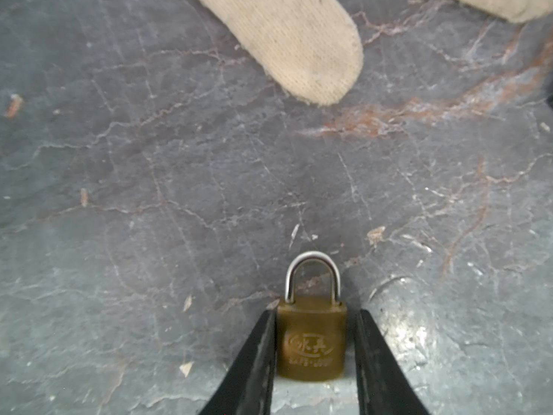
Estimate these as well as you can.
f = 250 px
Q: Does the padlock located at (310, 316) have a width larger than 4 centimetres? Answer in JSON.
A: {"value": false}
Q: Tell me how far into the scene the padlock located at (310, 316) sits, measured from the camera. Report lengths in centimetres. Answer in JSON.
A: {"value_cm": 8.8}
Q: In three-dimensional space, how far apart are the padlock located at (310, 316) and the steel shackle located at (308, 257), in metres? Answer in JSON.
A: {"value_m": 0.019}
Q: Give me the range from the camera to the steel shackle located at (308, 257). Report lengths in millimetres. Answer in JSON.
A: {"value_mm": 96}
